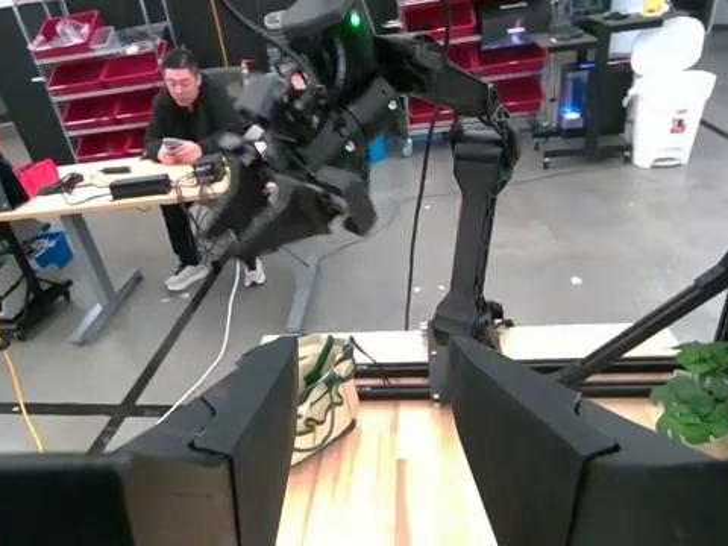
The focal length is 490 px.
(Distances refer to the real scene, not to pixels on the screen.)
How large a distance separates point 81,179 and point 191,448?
2.80 m

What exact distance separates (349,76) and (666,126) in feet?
12.77

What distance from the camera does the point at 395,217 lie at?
3.51 meters

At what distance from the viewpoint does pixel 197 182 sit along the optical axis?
2.12m

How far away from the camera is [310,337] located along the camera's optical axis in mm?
779

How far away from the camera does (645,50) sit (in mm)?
3433

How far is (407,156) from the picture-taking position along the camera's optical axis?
4645mm

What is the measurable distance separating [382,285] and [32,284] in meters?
2.03

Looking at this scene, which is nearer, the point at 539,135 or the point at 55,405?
the point at 55,405

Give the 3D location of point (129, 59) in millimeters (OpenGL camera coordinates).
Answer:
(-2199, 1999, -4446)

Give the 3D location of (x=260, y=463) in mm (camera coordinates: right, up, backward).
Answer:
(-16, -29, -72)

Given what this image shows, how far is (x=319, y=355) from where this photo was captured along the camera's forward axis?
2.467ft

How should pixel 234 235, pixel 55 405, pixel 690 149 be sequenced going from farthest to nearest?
pixel 690 149, pixel 55 405, pixel 234 235

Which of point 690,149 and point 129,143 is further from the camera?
point 129,143

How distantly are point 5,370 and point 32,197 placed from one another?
3.055ft

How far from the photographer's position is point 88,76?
452.8 centimetres

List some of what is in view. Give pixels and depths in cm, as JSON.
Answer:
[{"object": "person", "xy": [194, 152], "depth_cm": 234.1}]

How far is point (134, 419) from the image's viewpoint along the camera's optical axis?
2004 mm
